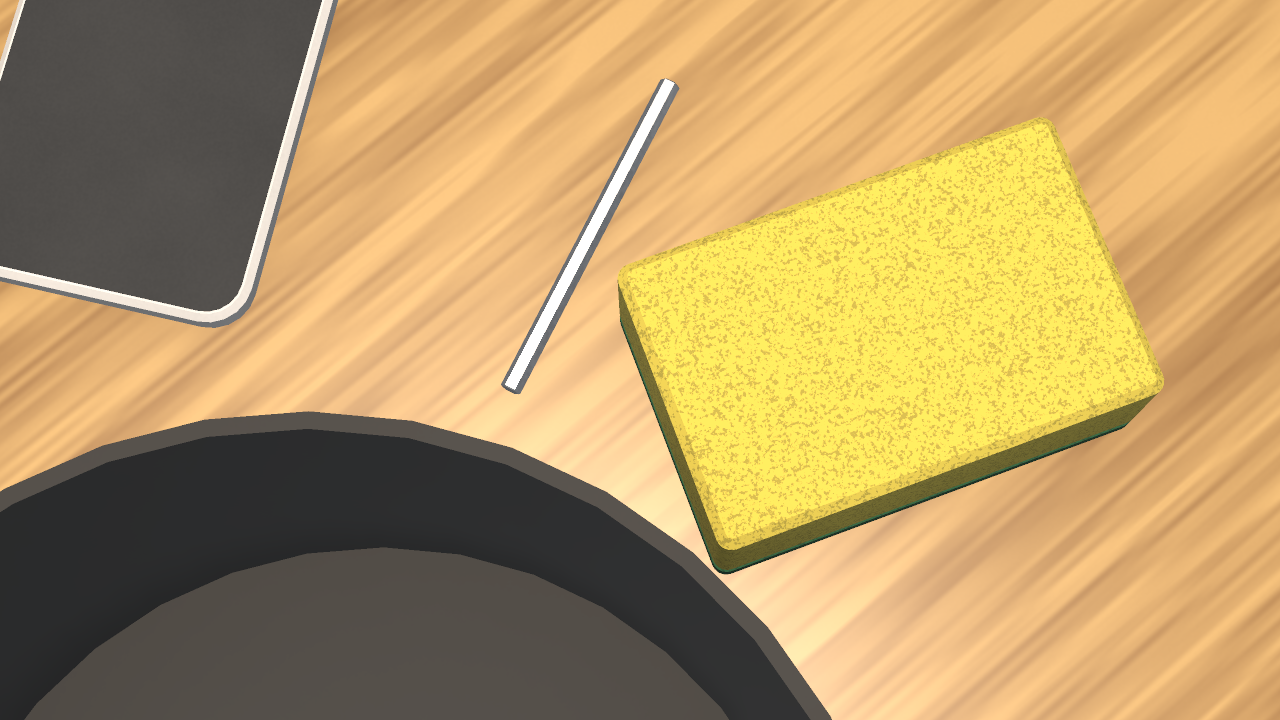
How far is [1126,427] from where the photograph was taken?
0.50 m

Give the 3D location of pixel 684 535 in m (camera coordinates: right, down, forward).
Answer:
(0.010, 0.038, 0.496)

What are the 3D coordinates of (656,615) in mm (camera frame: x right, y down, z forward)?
(3, 50, 447)

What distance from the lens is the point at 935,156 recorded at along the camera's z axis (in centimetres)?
47.7

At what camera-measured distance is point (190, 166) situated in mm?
507

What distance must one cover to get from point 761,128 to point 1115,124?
79 millimetres

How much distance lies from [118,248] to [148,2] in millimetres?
57

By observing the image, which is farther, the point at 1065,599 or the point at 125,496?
the point at 1065,599

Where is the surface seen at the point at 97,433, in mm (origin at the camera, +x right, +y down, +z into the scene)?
(-118, 16, 502)

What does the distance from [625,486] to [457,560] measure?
40mm

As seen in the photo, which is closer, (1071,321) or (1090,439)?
(1071,321)

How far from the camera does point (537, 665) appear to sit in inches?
19.12

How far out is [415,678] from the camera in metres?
0.48

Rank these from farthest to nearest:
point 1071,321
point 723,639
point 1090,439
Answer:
1. point 1090,439
2. point 1071,321
3. point 723,639

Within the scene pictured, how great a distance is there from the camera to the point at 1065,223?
0.47 metres

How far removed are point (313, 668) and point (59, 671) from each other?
5.2 centimetres

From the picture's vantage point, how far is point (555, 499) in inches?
15.45

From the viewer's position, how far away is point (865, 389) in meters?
0.46

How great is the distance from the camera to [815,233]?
472 mm

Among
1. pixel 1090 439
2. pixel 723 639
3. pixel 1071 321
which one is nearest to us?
pixel 723 639

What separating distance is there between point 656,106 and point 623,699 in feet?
0.43

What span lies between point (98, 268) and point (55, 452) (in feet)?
0.14

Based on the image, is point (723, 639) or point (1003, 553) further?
point (1003, 553)
